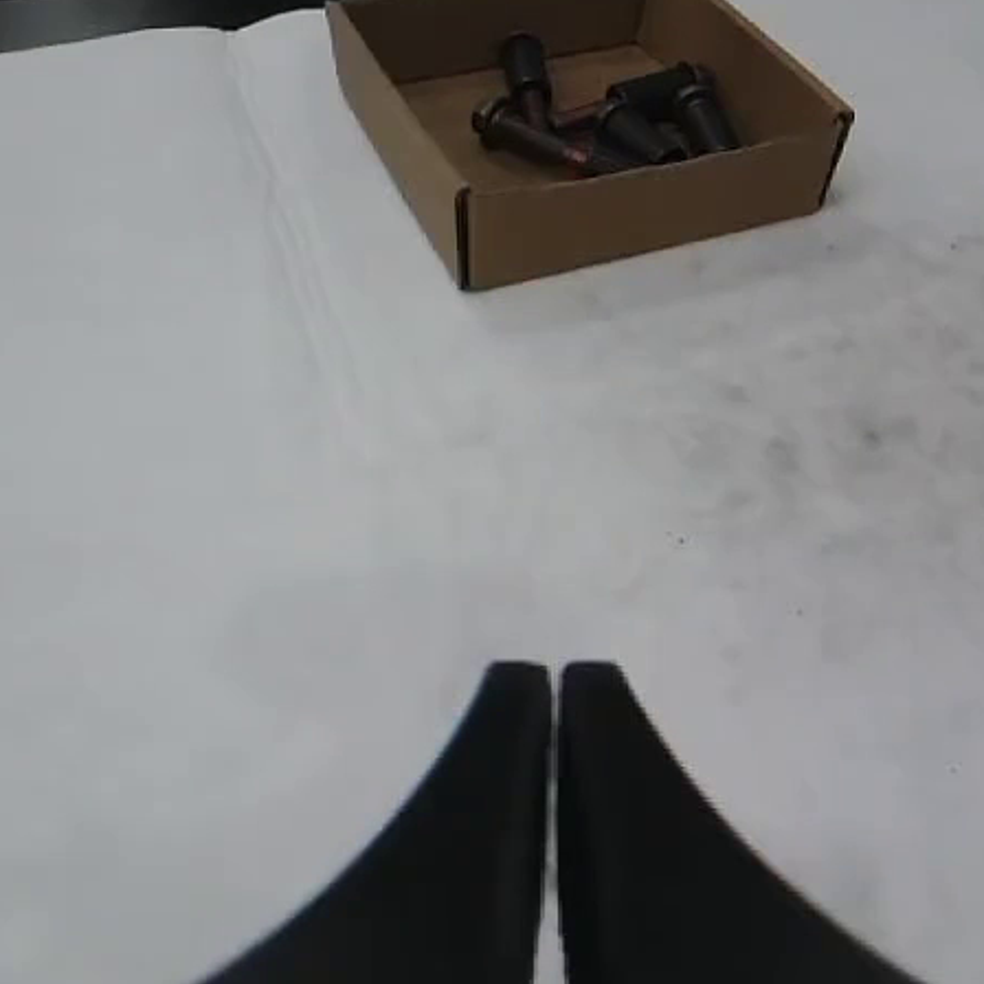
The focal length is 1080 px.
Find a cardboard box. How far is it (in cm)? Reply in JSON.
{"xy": [508, 220], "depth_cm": 36.0}
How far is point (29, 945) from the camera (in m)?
0.221
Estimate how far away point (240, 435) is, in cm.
32.5
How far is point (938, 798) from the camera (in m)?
0.251
